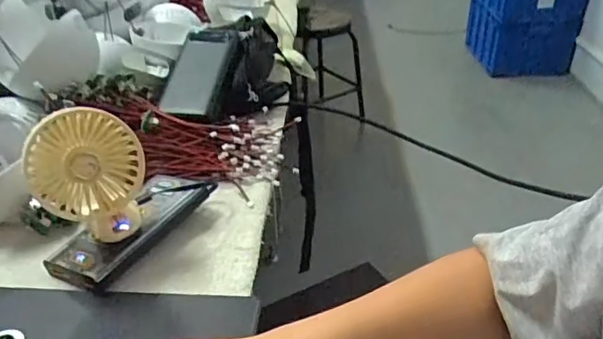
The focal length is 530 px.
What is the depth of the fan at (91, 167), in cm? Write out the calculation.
Edge pixels: (97, 108), (97, 240)
Actual size ≈ 11.2 cm
Apparent size = 240 - 108 = 132 px
Depth = focal length * actual size / apparent size = 530 * 11.2 / 132 = 45.0 cm
